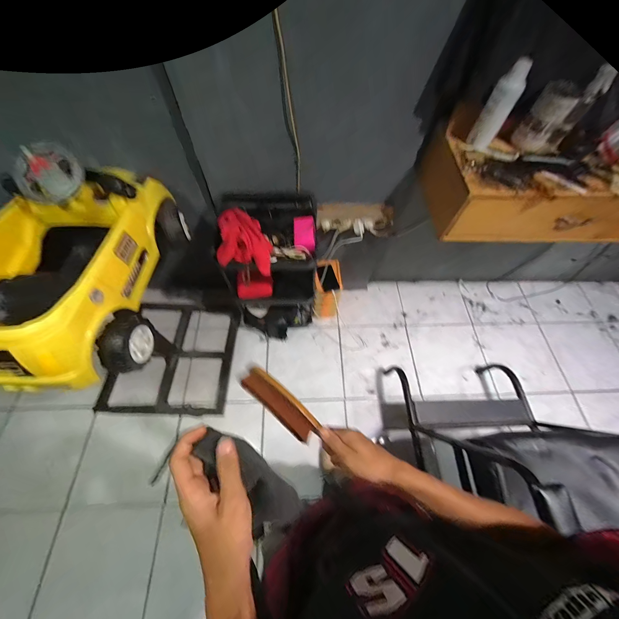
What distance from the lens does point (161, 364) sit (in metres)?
1.338

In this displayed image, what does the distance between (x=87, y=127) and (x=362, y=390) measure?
4.784 feet

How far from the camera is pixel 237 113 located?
76.9 centimetres

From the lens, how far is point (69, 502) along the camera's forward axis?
1106 mm

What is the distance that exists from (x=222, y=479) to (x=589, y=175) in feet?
3.594

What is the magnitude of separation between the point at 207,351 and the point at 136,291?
2.328 feet

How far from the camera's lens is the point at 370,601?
0.234m

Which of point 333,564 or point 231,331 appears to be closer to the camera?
point 333,564

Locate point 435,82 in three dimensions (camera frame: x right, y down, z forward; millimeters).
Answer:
(338, -611, 698)

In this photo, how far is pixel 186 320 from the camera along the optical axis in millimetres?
1446

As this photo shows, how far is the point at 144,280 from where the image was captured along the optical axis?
30.71 inches

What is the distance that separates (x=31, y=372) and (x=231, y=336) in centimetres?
90.9

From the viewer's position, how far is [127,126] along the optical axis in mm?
856

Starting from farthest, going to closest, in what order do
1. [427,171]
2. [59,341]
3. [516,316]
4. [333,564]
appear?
[516,316] > [427,171] > [59,341] > [333,564]

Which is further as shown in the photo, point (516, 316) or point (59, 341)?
point (516, 316)

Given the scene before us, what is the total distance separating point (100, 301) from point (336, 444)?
0.634 m

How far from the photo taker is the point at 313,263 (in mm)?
961

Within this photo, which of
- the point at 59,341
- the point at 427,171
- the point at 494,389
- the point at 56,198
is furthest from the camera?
the point at 494,389

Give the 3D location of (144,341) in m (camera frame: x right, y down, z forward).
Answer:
(-0.455, 0.087, 0.716)

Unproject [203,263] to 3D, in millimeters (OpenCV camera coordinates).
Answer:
(-592, -257, 1449)

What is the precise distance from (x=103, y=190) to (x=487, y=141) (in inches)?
43.19

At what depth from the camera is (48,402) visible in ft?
4.090

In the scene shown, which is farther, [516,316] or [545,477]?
[516,316]
